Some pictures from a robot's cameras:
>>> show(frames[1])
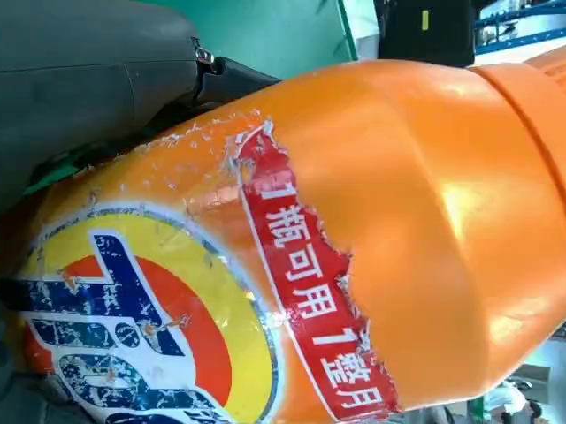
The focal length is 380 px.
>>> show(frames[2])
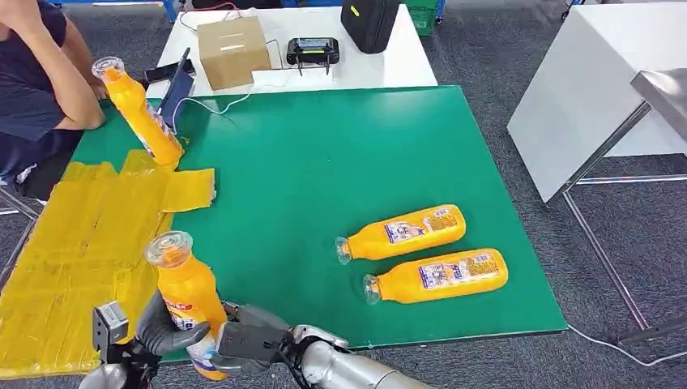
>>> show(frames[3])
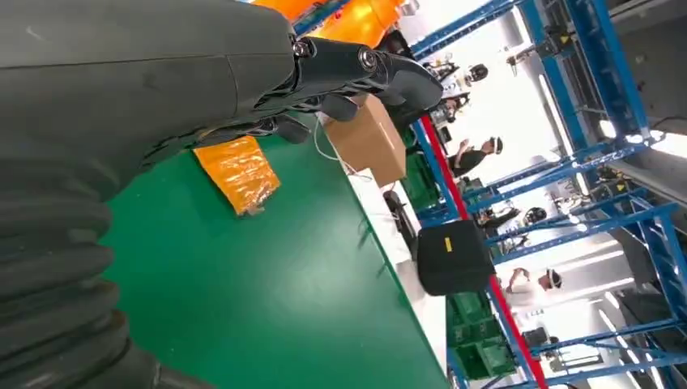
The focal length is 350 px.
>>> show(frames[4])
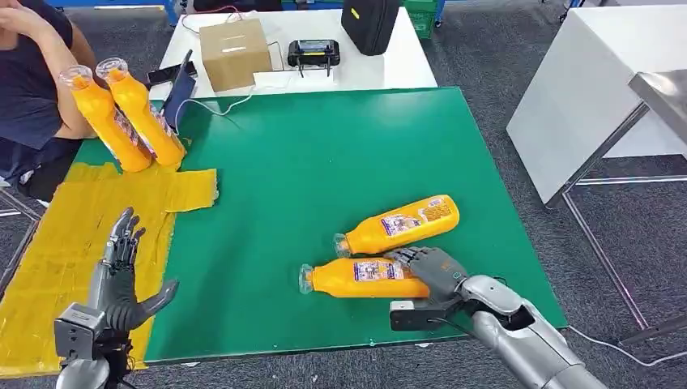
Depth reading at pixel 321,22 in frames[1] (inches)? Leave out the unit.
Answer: 27.4
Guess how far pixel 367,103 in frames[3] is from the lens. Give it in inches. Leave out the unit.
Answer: 33.5
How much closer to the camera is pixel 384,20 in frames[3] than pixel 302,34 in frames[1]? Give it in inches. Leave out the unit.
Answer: 5.3
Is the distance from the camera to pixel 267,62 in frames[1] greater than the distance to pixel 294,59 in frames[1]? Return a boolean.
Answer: false
